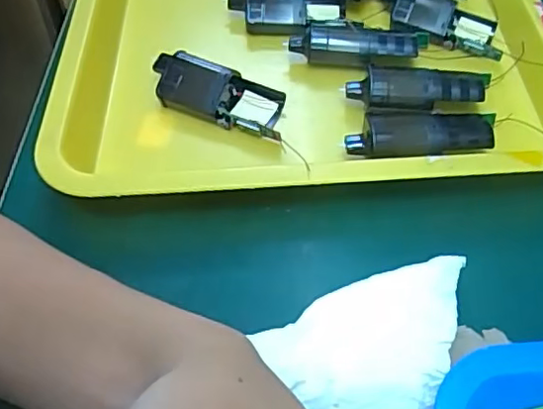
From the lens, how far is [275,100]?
0.388 meters

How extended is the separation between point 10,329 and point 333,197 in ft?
0.588

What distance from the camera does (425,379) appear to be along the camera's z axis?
0.271m

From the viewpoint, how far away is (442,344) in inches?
10.96

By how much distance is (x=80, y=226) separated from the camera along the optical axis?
0.348m

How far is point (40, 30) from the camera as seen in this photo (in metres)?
0.502

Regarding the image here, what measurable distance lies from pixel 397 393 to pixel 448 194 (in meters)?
0.128

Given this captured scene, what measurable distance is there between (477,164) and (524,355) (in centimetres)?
11.2

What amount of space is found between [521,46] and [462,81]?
2.82 inches

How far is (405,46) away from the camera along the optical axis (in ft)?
1.295

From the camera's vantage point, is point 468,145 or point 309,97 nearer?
point 468,145

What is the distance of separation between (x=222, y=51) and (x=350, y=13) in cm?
10.3

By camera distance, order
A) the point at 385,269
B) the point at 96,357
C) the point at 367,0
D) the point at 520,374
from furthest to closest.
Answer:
the point at 367,0 > the point at 385,269 > the point at 520,374 > the point at 96,357

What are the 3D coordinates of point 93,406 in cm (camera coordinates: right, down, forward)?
(-5.8, 6.5, 21.3)

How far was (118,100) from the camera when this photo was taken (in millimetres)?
406

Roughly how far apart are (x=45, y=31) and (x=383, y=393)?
0.399m

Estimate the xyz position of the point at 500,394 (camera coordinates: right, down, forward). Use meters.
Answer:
(0.102, 0.083, 0.262)

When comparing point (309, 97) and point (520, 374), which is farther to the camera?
point (309, 97)

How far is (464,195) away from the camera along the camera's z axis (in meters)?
0.347

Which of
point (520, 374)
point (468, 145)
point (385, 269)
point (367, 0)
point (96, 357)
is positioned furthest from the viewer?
point (367, 0)

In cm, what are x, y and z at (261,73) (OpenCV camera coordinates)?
(-0.6, -9.4, 41.9)

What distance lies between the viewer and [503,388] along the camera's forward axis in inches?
10.24

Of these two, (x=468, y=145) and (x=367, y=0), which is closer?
(x=468, y=145)
